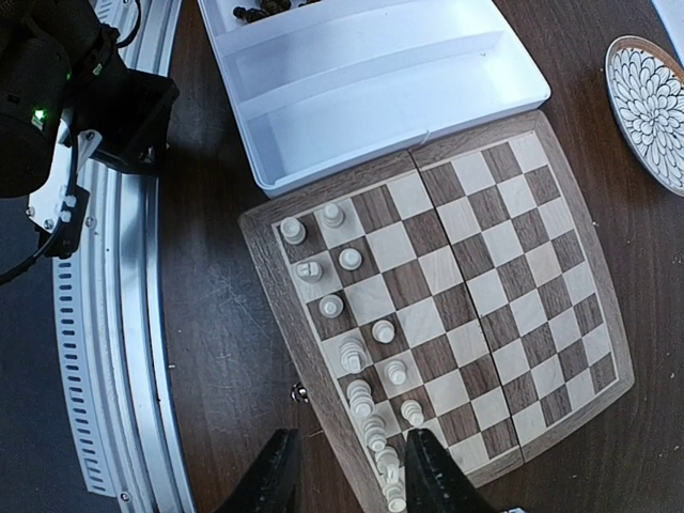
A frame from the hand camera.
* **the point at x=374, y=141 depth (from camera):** 0.30 m.
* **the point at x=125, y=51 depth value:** 0.30 m.
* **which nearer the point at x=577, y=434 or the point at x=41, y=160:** The point at x=41, y=160.
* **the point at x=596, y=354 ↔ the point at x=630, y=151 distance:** 0.23 m.
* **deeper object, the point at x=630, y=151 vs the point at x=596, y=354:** The point at x=630, y=151.
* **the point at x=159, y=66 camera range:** 0.30 m.
